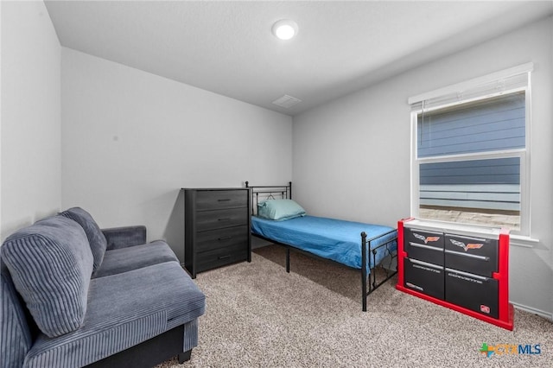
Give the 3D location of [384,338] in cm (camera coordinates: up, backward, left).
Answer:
(-116, -159, -81)

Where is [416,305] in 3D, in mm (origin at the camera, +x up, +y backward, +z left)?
(-1149, -2002, -1321)

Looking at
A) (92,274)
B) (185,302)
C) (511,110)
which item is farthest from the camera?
(511,110)

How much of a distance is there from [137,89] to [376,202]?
347cm

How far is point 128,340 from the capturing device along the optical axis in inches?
44.2

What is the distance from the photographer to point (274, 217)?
3.22 metres

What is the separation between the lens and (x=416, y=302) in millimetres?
2045

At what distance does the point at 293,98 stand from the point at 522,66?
252 centimetres

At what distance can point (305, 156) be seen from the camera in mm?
4090

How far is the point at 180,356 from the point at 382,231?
2256 mm

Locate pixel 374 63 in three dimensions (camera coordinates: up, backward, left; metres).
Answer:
(1.41, -2.48, -1.15)

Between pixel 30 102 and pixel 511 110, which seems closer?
pixel 30 102

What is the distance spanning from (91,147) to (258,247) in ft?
9.14

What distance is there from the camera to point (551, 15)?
5.86 feet

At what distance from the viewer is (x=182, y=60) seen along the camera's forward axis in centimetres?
246

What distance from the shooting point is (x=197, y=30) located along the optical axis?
1.96 meters

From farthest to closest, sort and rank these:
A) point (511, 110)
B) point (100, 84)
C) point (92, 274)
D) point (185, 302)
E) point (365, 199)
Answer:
1. point (365, 199)
2. point (100, 84)
3. point (511, 110)
4. point (92, 274)
5. point (185, 302)

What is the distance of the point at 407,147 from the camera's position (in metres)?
2.66

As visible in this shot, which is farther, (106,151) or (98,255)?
(106,151)

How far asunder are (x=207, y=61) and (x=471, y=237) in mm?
3212

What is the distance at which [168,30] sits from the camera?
1967mm

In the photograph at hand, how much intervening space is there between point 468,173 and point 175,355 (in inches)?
123
